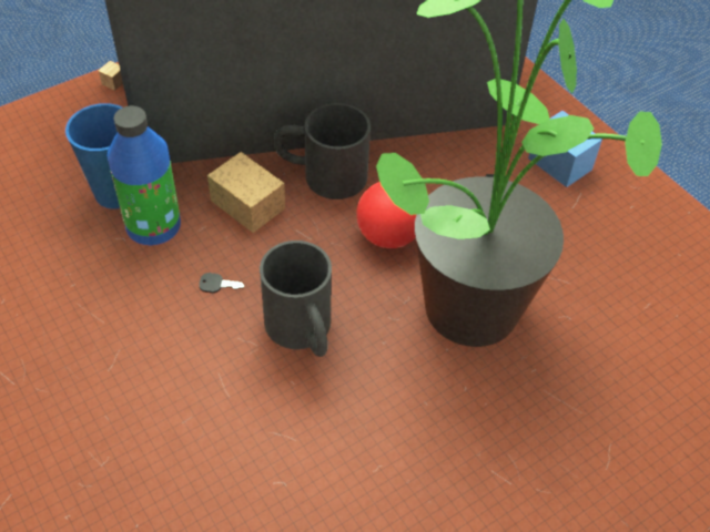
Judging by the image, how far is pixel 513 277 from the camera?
2.663ft

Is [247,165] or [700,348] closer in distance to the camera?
[700,348]

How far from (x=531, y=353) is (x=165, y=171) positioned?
15.91 inches

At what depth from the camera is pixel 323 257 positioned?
870 millimetres

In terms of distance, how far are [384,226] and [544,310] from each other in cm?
18.3

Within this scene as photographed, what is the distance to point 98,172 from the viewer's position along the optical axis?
0.95 metres

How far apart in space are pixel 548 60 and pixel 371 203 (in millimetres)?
1699

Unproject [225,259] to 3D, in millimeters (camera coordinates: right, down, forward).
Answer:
(-136, -6, 968)

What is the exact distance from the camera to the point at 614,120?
2.35 meters

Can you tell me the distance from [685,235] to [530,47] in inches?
63.86

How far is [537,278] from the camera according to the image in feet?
2.66

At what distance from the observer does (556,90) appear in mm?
1148

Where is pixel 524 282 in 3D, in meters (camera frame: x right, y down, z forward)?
(0.147, 0.014, 0.809)

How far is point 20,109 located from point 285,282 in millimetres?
434

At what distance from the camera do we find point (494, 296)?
81.3 cm

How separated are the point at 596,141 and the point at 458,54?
179mm

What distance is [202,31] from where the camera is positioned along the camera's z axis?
919mm

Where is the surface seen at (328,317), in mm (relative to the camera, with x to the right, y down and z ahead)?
(-25, 50, 898)

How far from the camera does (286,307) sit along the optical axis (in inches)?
33.38
